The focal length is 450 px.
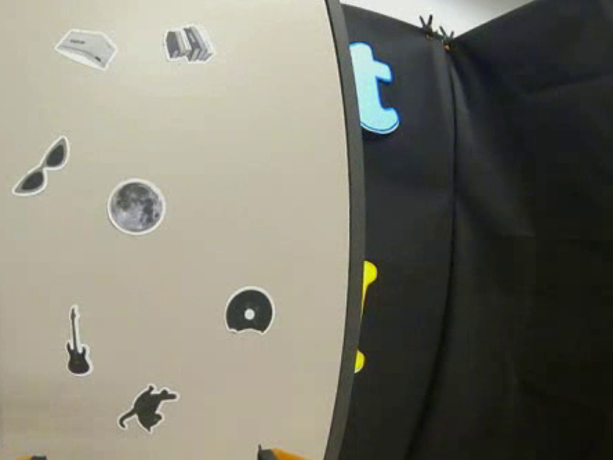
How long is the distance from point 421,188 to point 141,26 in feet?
2.54

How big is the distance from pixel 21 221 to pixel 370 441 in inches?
35.19

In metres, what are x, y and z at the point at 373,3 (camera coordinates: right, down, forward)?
(0.248, -0.723, 1.138)

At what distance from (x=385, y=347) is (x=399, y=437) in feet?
0.85

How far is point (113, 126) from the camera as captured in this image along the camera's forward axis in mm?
308

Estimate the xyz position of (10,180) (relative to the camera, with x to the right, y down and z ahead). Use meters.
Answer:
(-0.205, -0.046, 0.270)

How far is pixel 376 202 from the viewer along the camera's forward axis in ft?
3.02

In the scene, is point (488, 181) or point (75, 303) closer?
point (75, 303)

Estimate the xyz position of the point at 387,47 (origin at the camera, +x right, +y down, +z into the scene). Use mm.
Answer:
(223, -483, 988)

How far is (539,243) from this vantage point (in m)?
0.90

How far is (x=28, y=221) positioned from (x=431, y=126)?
0.93 meters

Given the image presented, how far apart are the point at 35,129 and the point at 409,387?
925 millimetres

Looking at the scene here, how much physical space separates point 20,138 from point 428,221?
85.5 cm

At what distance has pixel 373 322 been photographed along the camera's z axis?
903mm

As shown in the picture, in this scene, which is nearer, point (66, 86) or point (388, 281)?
point (66, 86)

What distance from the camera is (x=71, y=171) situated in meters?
0.29

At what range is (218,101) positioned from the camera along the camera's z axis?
1.135 feet

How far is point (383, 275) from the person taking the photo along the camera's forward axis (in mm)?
918

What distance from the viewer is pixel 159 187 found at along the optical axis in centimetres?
31.9

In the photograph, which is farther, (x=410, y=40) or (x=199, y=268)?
(x=410, y=40)

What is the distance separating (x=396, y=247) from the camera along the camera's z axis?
93.8 cm
